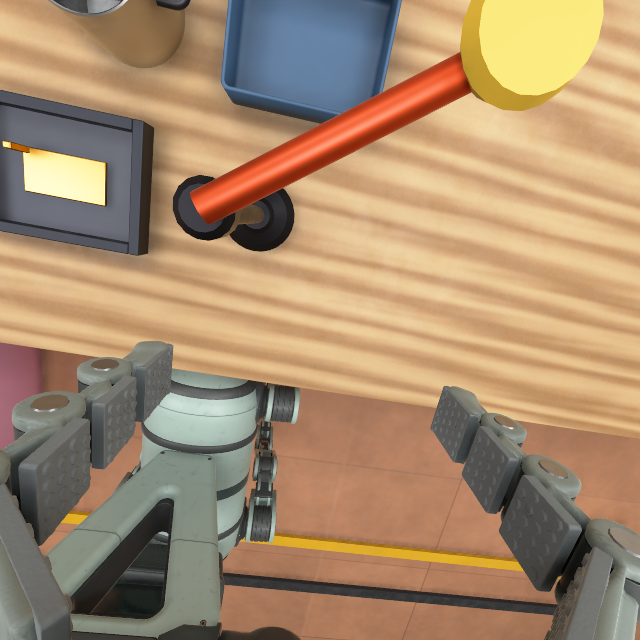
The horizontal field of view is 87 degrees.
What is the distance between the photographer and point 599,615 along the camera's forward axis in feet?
0.201

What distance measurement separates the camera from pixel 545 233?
543mm

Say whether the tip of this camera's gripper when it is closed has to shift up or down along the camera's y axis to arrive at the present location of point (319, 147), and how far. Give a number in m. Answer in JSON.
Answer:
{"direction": "up", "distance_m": 0.138}

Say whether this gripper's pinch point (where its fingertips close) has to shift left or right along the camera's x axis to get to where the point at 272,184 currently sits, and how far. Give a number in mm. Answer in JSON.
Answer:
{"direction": "left", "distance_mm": 26}

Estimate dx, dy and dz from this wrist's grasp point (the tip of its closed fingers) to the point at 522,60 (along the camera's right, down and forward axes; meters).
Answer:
(0.116, -0.173, 0.039)

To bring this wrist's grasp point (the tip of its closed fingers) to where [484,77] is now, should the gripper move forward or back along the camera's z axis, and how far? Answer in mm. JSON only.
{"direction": "forward", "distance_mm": 44}

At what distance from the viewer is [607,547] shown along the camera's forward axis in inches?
3.00

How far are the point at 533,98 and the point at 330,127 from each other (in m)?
0.118

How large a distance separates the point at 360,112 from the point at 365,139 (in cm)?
1.5

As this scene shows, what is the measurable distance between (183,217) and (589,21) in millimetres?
261

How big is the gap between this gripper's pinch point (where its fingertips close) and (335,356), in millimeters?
443

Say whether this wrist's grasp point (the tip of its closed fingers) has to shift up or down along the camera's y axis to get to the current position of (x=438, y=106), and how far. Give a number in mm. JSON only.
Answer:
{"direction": "up", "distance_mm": 165}

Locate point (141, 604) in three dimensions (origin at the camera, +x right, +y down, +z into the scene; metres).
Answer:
(-0.347, 0.553, 0.653)

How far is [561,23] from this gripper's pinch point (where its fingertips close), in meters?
0.236

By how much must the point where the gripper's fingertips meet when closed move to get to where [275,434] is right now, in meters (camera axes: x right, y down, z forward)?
(-0.198, 0.491, 1.380)

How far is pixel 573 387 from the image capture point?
626mm

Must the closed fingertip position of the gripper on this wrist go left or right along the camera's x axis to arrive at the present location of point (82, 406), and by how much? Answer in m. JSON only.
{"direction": "left", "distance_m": 0.058}

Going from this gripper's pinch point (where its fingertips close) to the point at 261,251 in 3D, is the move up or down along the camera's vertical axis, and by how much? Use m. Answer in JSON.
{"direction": "up", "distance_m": 0.137}

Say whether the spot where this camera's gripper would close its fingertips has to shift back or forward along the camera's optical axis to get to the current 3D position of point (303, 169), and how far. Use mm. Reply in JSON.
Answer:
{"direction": "forward", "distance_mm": 70}

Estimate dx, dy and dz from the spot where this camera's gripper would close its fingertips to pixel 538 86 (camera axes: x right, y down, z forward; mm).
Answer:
(128, -161, 43)
